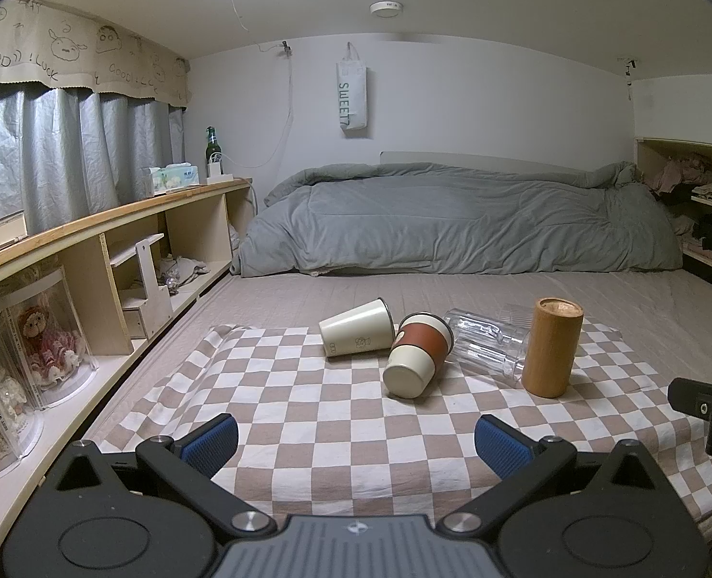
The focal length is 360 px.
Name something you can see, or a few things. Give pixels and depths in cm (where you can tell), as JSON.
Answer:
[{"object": "wooden cup", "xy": [551, 349], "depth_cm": 40.8}, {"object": "cream cup", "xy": [355, 326], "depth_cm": 53.2}, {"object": "clear glass cup", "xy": [486, 340]}, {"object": "checkered cloth", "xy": [319, 415], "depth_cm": 42.0}, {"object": "grey duvet", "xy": [454, 222], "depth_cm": 121.1}, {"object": "brown sleeve", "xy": [423, 337], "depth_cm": 46.3}]

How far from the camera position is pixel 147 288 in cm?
68.4

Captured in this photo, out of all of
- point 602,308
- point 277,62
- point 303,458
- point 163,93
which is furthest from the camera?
point 277,62

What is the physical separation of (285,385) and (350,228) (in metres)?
0.780

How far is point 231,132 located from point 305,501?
1527 mm

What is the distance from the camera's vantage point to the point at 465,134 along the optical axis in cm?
144.3

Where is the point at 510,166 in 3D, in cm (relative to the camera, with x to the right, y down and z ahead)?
(68.8, -57.0, 146.1)

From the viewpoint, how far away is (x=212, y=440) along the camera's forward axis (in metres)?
0.112

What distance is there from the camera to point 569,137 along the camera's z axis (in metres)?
1.418

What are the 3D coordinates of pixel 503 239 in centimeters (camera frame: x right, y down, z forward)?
(52.3, -18.7, 120.4)

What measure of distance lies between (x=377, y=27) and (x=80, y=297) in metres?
1.446

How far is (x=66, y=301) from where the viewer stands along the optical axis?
1.629ft

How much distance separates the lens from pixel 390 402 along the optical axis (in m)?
0.439

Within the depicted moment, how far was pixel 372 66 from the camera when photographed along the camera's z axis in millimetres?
1343

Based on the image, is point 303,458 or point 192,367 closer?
point 303,458

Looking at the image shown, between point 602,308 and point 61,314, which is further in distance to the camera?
point 602,308

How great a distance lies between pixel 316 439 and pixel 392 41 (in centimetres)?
157.8

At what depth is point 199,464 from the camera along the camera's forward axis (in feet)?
0.333
